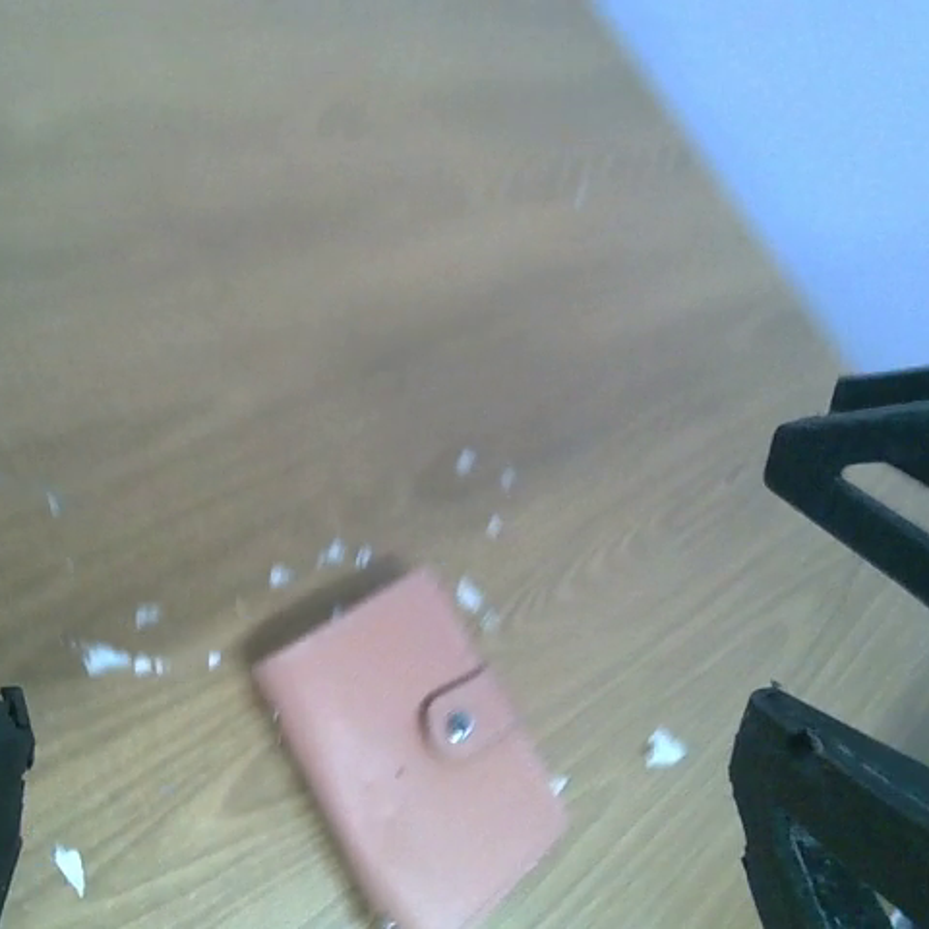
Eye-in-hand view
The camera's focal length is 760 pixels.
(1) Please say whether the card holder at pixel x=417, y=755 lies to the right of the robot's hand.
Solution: Yes.
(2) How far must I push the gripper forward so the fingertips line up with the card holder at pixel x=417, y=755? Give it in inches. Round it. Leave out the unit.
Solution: 4
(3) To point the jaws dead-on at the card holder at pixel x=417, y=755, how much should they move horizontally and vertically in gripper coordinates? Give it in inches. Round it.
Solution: 1 right, 5 down
